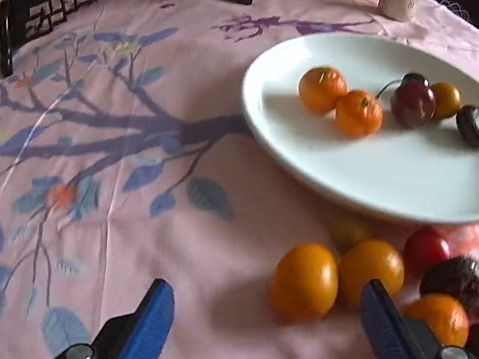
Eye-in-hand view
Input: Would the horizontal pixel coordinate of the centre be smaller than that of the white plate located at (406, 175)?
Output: yes
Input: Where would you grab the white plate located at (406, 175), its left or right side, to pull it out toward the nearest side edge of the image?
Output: right
